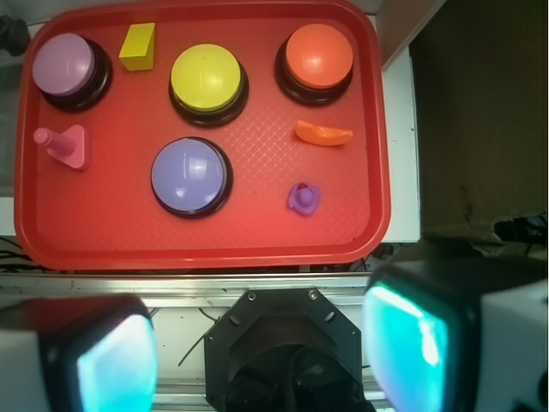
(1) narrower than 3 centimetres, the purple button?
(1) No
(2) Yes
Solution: 1
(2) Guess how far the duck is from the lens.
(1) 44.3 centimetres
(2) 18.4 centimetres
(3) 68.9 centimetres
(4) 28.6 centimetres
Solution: 4
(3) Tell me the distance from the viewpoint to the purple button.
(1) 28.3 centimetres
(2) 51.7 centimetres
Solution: 1
